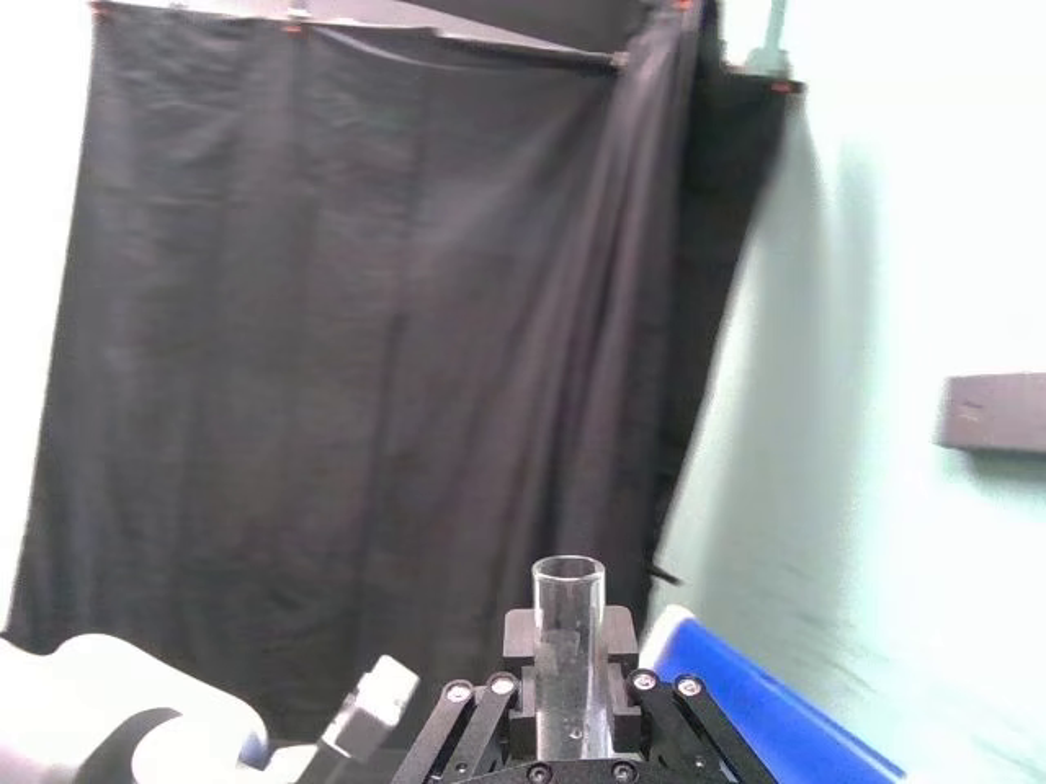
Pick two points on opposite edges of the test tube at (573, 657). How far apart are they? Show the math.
True size ~ 1.7 cm
Opposite edges: (534, 659), (606, 656)
Size in the image = sqrt((606 - 534)**2 + (659 - 656)**2) = 72 px
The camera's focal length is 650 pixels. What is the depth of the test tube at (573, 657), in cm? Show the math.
Depth = focal length * true size / size in the image = 650 * 1.7 / 72 = 15.3 cm
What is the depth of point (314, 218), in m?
1.272
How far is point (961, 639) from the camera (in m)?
0.724
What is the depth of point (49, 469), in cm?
124.9
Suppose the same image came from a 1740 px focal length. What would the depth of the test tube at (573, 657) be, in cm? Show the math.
Depth = focal length * true size / size in the image = 1740 * 1.7 / 72 = 41.1 cm
